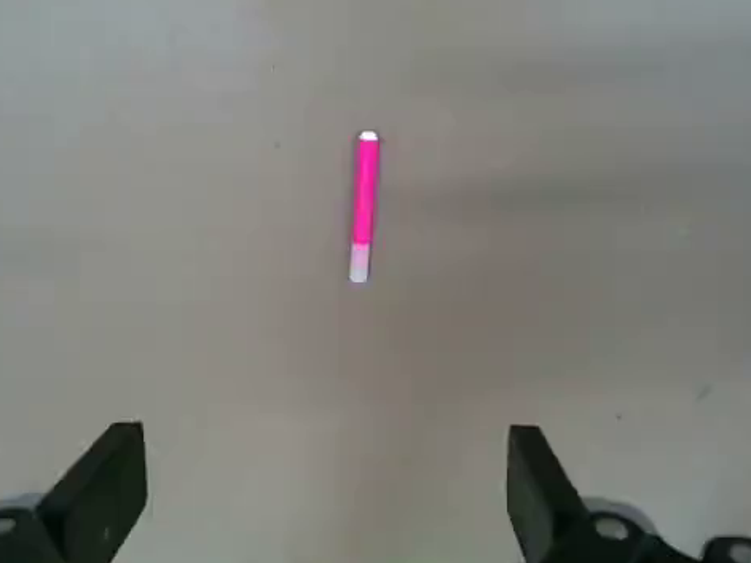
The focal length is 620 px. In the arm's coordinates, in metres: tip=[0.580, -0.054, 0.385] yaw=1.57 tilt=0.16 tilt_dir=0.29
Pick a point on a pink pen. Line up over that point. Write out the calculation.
Pink pen: pixel (364, 204)
Going straight down, the gripper lands at: (340, 168)
Error right in the picture ~ 0.020 m
Error up in the picture ~ -0.031 m
Picture right, in the arm's axes = (cos(yaw), sin(yaw)) = (cos(1.57), sin(1.57)) = (0.001, 1.000)
Picture up, in the arm's axes = (-sin(yaw), cos(yaw)) = (-1.000, 0.001)
Move = error right * picture right + error up * picture up = 0.020 * (0.001, 1.000) + (-0.031) * (-1.000, 0.001) = (0.031, 0.020) m
New position = tip + move = (0.580, -0.054) + (0.031, 0.020) = (0.611, -0.034) m
Distance to move = sqrt(0.031**2 + 0.020**2) = 0.037 m
Lined up to begin with (within 0.02 m)? 0.037 >= 0.02, so no
